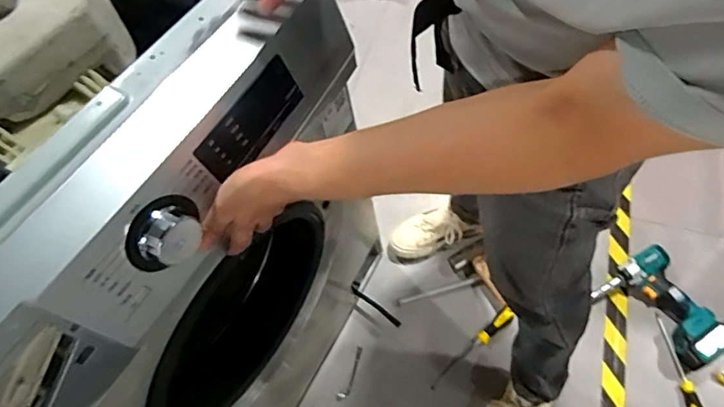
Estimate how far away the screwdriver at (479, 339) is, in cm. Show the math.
Edge pixels: (511, 309), (431, 389)
Physical size parallel to the image plane ≈ 24.6 cm
Size in pixels = sqrt((511 - 431)^2 + (389 - 309)^2) = 113 px
Focal length ≈ 500 px
Depth = focal length * physical size / size in pixels = 500 * 24.6 / 113 = 108.8 cm
